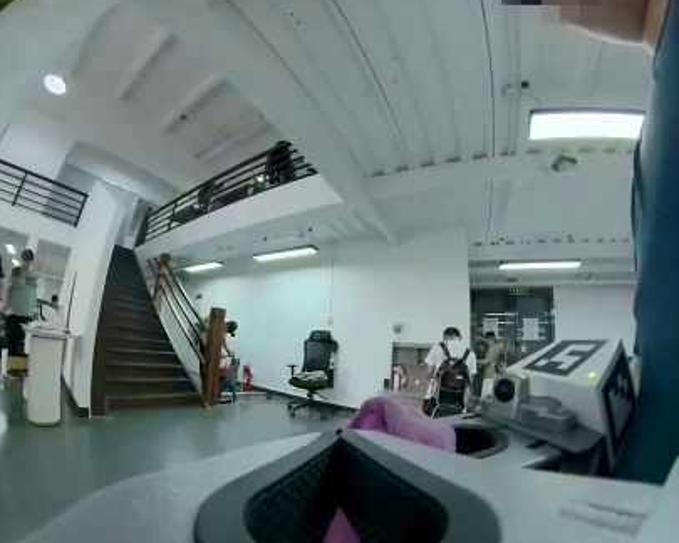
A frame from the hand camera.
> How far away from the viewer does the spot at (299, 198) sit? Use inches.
111.9
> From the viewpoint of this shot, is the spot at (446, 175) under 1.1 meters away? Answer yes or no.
no
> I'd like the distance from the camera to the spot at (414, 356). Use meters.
2.924
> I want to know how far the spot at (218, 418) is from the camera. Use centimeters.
232.7
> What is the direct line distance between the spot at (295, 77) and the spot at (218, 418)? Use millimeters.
3174
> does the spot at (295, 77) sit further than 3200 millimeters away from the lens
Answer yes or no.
no
